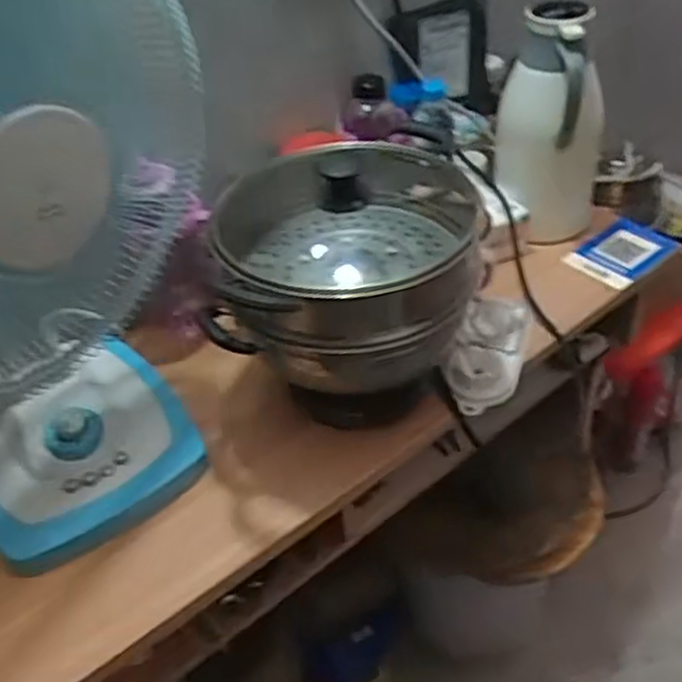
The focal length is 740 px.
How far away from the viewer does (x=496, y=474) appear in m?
1.16

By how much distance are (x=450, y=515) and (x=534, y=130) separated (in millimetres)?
579

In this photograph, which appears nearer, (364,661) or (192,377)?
(192,377)

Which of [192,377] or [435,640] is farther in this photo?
[435,640]

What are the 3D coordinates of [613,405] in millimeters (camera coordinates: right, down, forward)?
(553, 131, 1487)

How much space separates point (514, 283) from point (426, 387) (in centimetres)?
25.0

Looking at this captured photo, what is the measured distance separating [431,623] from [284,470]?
66.7cm

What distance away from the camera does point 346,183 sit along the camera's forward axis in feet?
2.25

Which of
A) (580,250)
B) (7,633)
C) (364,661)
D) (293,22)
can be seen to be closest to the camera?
(7,633)

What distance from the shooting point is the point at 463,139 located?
1.08 meters

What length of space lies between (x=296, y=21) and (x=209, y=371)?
1.422 ft

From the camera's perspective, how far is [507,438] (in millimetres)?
1141

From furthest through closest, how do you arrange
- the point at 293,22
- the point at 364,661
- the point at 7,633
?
the point at 364,661 > the point at 293,22 > the point at 7,633

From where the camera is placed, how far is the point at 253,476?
77.9cm

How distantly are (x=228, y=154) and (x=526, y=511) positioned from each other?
70.9 cm

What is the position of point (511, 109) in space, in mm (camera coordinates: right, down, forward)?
(218, -296, 933)

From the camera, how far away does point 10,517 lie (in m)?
0.73

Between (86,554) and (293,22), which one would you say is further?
(293,22)

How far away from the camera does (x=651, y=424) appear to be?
156.2 cm

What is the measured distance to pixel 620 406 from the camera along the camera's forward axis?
1494 mm

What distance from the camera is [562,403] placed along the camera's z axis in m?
1.15

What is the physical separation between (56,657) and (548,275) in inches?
28.47

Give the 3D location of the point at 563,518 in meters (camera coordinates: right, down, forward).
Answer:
(0.331, 0.264, 1.097)
